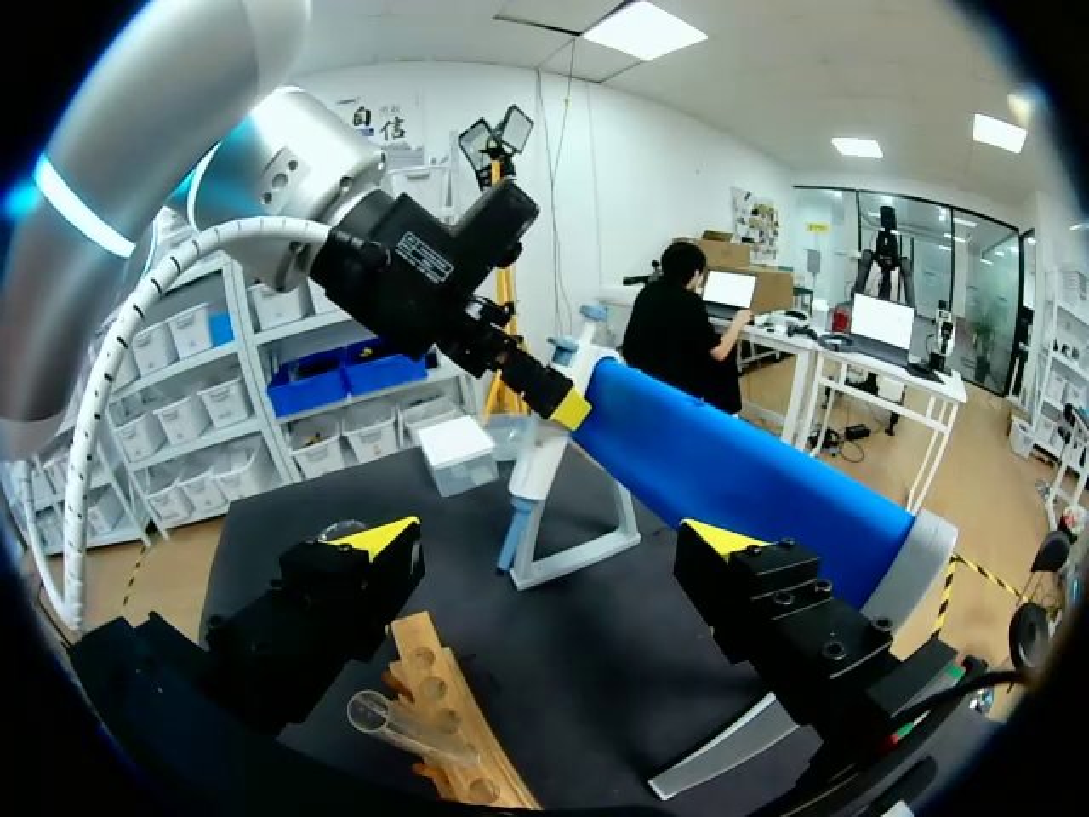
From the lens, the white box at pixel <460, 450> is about 54 centimeters away.
